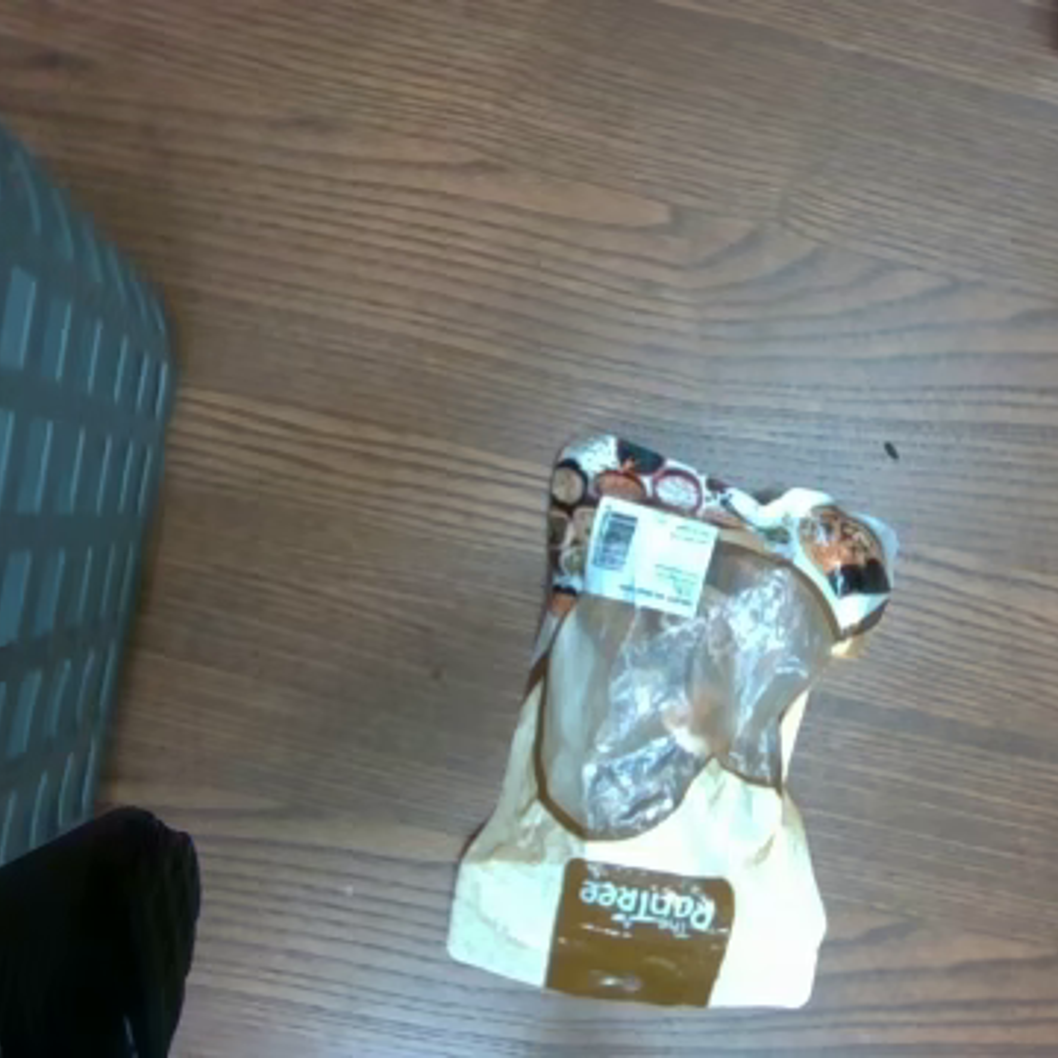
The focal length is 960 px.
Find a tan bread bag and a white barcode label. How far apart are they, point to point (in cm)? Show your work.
Tan bread bag: pixel (639, 891), depth ≈ 37.4 cm
White barcode label: pixel (650, 545), depth ≈ 37.9 cm
Gap across the image ≈ 13.6 cm
Depth gap = 37.9 − 37.4 = 0.5 cm
Total distance = √(gap across the image² + depth gap²) = √(13.6² + 0.5²) = 13.6 cm
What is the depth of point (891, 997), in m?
0.417
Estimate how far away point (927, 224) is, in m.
0.421
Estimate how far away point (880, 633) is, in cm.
41.7
